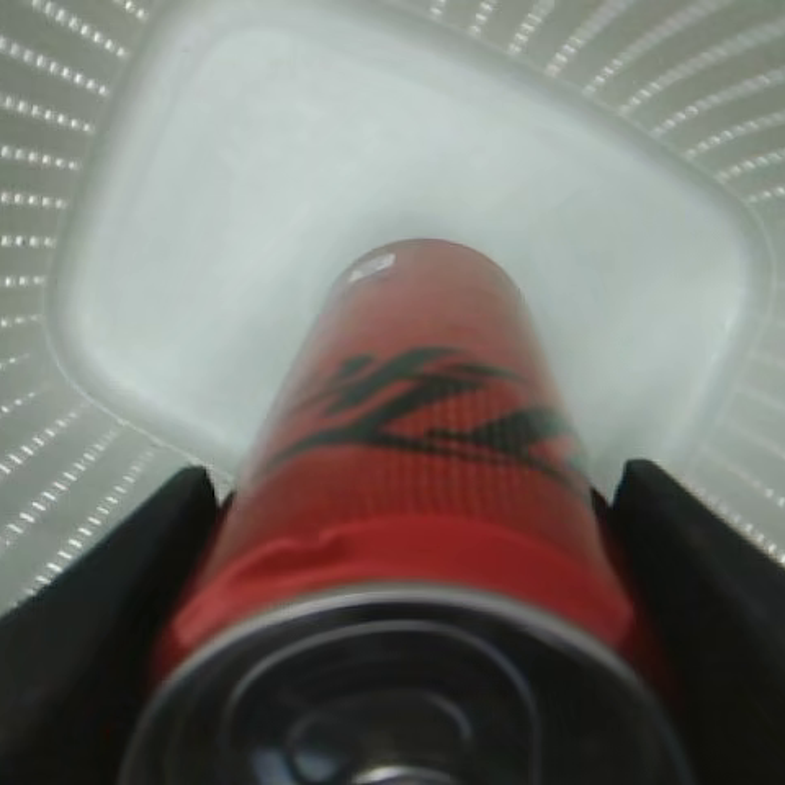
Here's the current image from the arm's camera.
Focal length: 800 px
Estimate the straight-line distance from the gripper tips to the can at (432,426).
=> The can at (432,426) is located 3.7 centimeters from the end effector's fingertips.
